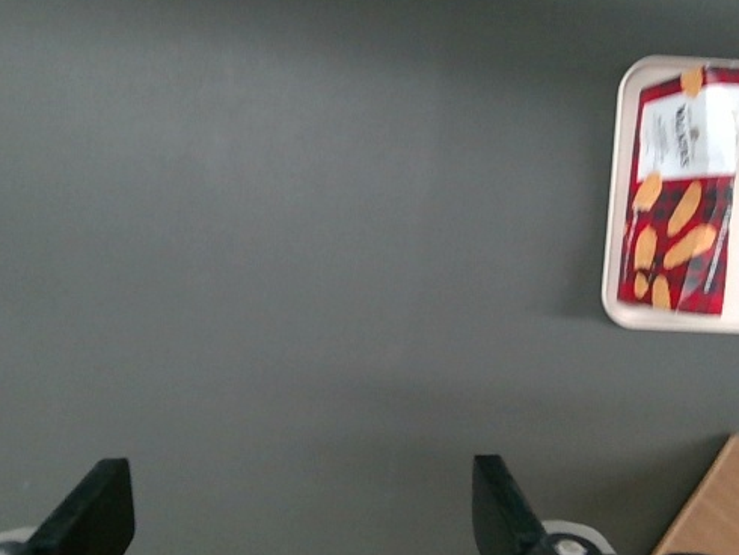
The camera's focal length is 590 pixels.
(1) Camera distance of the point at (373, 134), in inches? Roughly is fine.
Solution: 23 in.
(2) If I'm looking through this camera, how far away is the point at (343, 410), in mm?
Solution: 607 mm.
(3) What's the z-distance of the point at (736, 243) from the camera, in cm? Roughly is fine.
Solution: 61 cm.
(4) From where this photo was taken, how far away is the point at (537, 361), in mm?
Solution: 612 mm.
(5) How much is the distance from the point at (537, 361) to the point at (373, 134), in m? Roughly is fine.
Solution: 0.29 m.
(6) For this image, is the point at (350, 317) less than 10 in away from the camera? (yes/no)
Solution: No.
